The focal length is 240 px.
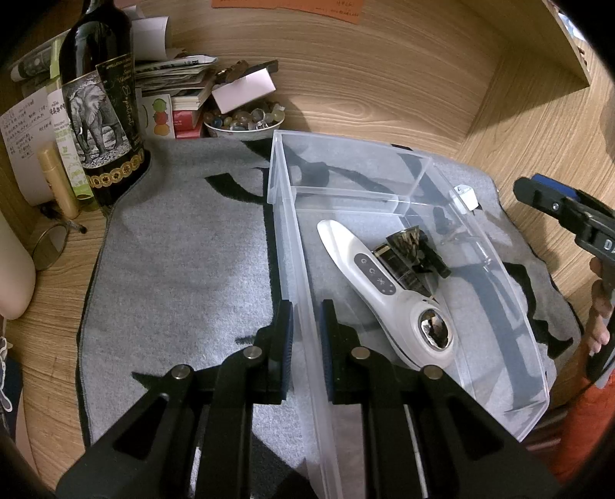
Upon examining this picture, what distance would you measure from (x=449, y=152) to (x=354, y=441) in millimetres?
559

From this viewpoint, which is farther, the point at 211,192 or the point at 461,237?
the point at 211,192

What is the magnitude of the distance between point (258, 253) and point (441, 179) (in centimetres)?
18.3

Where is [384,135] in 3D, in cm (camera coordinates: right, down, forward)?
(14.4, -21.4, 39.4)

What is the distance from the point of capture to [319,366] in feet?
0.25

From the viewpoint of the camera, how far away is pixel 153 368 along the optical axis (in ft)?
0.38

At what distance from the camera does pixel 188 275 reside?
0.16 metres

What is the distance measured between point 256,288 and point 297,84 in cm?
30.6

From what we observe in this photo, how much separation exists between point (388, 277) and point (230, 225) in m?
0.14

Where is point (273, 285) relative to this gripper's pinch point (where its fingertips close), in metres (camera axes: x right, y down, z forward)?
(-0.026, -0.007, 0.044)

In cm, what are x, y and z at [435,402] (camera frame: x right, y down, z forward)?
(3.7, 4.5, 5.0)

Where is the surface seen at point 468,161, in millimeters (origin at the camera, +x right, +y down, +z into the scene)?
(358, -195, 412)

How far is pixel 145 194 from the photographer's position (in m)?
0.19

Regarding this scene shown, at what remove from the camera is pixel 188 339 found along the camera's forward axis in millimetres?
135

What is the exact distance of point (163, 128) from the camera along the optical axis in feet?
0.66

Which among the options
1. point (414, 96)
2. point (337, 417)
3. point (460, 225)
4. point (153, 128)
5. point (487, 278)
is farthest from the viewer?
point (414, 96)

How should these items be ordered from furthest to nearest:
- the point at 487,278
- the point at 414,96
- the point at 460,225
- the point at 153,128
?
the point at 414,96
the point at 153,128
the point at 460,225
the point at 487,278

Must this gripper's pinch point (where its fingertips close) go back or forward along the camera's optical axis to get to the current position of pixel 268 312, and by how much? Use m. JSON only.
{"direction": "forward", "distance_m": 0.031}

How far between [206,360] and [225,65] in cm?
35.5

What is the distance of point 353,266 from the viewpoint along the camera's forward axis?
0.563ft

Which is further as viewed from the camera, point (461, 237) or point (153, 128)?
point (153, 128)

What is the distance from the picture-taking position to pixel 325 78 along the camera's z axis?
0.966 feet

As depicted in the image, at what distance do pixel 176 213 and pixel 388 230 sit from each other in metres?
0.21

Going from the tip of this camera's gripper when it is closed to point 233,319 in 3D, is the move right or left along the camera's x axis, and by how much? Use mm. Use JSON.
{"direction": "left", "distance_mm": 51}

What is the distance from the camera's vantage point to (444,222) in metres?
0.20

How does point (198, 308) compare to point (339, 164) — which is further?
point (339, 164)

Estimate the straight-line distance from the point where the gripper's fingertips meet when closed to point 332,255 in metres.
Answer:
0.06
